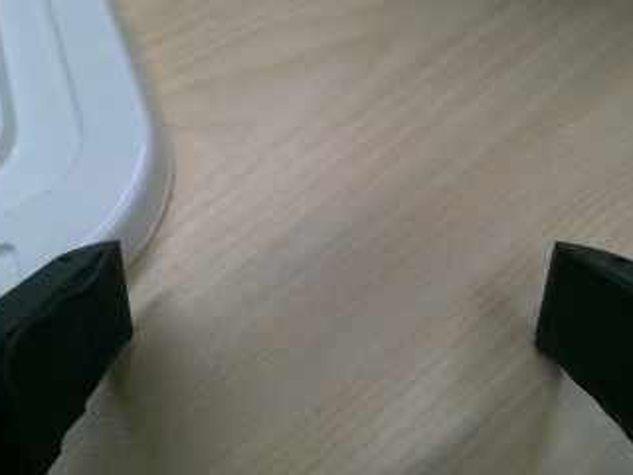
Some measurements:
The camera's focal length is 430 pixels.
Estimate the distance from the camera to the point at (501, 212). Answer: Depth: 11.5 centimeters.
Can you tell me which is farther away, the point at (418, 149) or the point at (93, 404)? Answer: The farther one is the point at (418, 149).
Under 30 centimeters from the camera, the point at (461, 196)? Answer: yes
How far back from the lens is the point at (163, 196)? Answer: Somewhere near 10.8 centimeters.
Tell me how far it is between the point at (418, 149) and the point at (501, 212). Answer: approx 2.8 centimeters
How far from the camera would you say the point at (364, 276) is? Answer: Somewhere near 10.5 centimeters.
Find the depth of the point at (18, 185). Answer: 10.4 centimeters from the camera.
